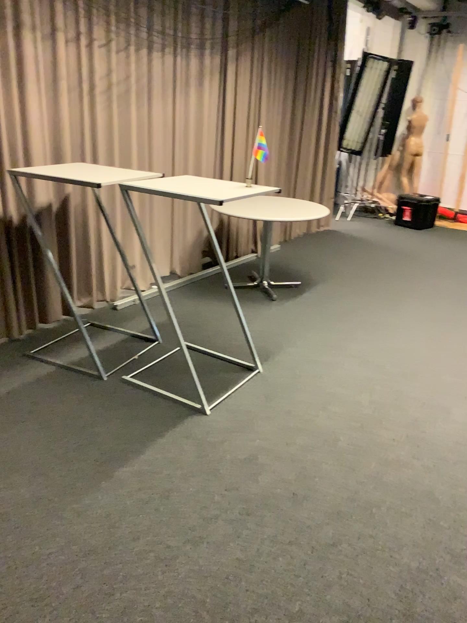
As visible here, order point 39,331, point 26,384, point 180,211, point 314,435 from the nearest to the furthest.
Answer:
point 314,435 → point 26,384 → point 39,331 → point 180,211

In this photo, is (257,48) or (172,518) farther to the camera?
(257,48)

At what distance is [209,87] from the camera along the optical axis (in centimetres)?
439

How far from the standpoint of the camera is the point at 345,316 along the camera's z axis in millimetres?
4039

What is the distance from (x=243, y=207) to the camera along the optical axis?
2.79 meters

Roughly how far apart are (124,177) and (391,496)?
6.18 feet

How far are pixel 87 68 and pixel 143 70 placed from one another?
21.1 inches

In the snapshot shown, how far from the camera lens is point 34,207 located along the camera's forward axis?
3.20m

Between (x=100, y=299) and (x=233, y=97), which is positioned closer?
(x=100, y=299)

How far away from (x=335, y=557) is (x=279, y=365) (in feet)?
4.83

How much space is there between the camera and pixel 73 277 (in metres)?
3.65

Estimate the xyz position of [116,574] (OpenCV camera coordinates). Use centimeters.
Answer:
(-39, 90, 172)

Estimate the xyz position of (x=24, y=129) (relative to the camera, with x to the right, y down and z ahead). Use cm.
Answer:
(-123, -104, 306)

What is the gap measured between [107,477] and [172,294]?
2276 mm

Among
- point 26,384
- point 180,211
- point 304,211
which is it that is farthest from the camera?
point 180,211

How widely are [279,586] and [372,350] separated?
2038 mm

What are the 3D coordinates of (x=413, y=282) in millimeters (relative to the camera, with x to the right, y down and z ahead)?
(1733, -214, 4957)

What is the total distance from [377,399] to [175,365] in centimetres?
119

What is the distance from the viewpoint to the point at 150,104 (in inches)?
153

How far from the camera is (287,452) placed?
7.88 ft

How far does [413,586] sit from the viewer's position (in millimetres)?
1752

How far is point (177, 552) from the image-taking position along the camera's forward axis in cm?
182

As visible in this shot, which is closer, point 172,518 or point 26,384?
point 172,518
